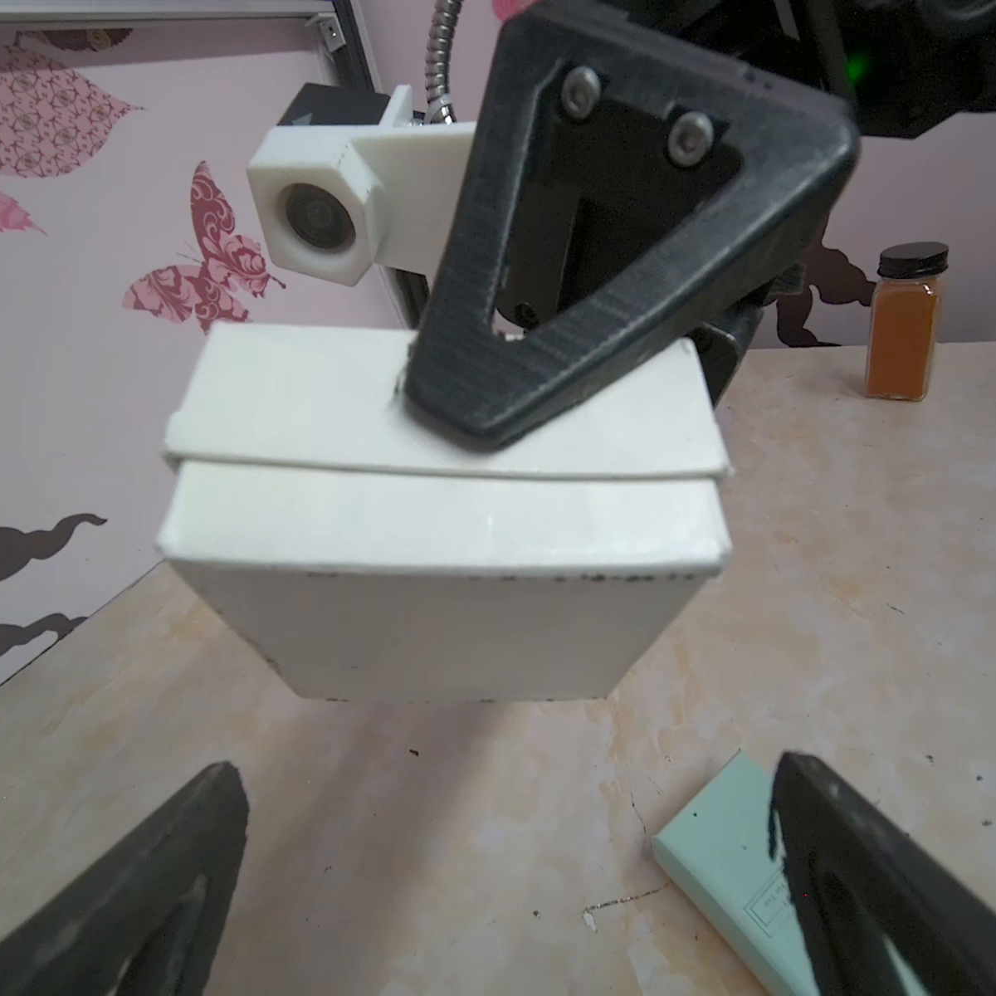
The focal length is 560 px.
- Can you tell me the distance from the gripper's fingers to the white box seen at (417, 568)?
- That's about 4.8 centimetres.
